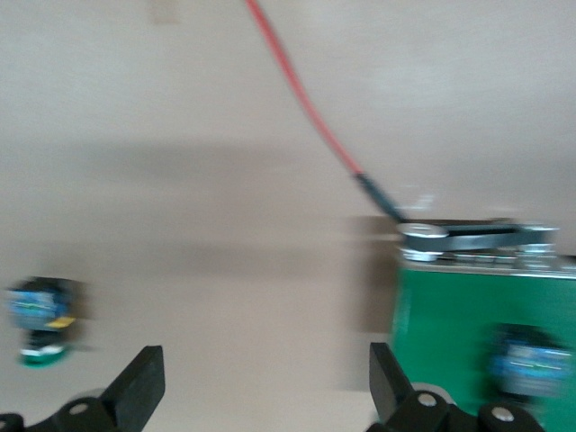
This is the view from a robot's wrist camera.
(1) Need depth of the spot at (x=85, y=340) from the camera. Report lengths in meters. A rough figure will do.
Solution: 0.35
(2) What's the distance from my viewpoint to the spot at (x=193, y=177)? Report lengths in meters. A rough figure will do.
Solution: 0.30
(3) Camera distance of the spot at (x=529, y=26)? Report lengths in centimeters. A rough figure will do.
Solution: 26
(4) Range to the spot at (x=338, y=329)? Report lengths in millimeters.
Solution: 338
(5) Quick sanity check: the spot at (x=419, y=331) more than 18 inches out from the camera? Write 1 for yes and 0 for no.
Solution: 0
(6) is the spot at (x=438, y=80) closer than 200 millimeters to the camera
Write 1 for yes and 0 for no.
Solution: 0
